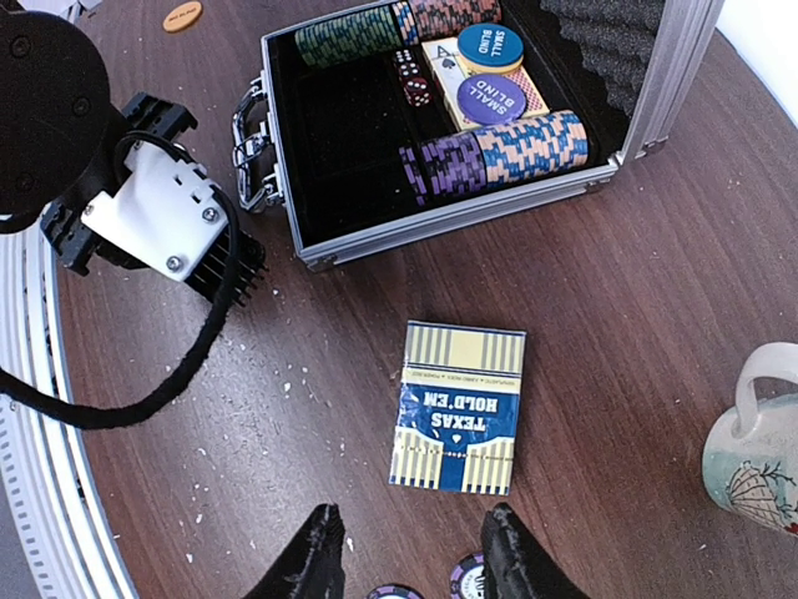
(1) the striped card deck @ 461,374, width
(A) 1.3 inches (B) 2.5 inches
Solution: B
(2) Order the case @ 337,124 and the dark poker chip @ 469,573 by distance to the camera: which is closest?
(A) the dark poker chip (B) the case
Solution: A
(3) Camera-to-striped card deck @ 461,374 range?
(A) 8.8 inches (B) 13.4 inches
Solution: A
